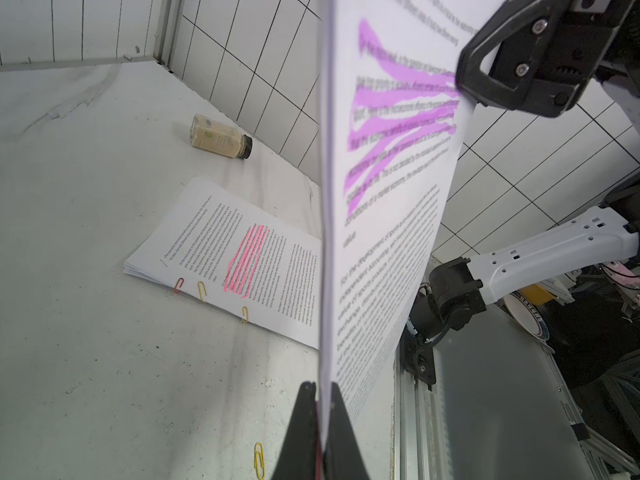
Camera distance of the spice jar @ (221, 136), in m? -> about 0.505 m
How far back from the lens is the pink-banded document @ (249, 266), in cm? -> about 40.2 cm
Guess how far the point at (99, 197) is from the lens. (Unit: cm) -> about 33.5 cm
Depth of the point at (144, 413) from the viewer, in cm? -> about 23.8 cm
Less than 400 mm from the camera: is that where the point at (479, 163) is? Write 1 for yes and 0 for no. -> 0
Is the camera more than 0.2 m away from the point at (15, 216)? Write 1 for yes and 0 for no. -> 1
